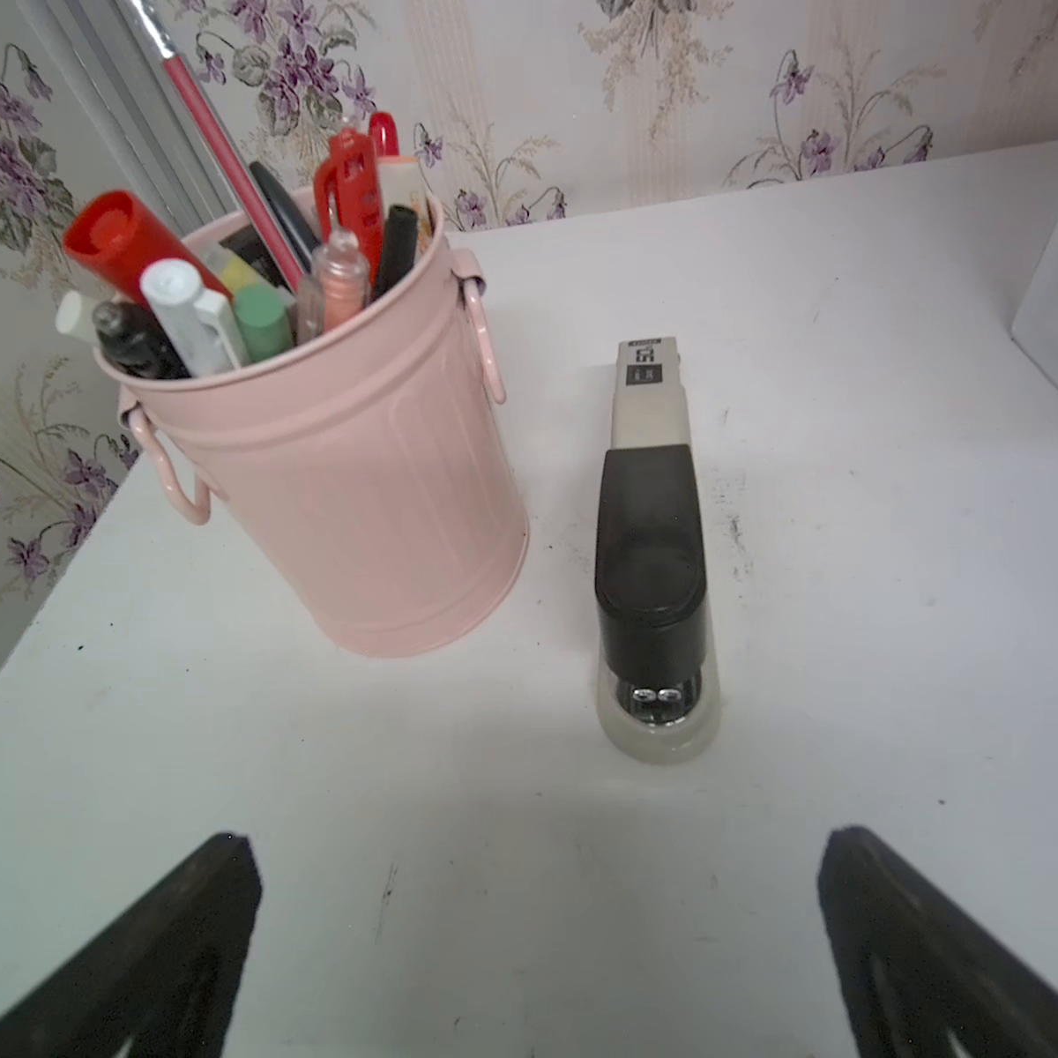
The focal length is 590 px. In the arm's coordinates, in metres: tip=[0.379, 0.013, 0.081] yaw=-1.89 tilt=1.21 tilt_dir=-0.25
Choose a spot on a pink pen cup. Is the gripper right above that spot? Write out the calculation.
Pink pen cup: pixel (343, 443)
Spot straight below the gripper: (594, 942)
Error right in the image ~ -0.045 m
Error up in the image ~ 0.083 m
Image right, in the arm's axes = (cos(yaw), sin(yaw)) = (cos(-1.89), sin(-1.89)) = (-0.314, -0.949)
Image up, in the arm's axes = (-sin(yaw), cos(yaw)) = (0.949, -0.314)
Move = error right * image right + error up * image up = -0.045 * (-0.314, -0.949) + 0.083 * (0.949, -0.314) = (0.093, 0.017) m
Target = tip + move = (0.379, 0.013) + (0.093, 0.017) = (0.472, 0.030) m
Distance to move = sqrt(0.093**2 + 0.017**2) = 0.095 m
Lined up (within 0.02 m)? 0.095 >= 0.02, so no
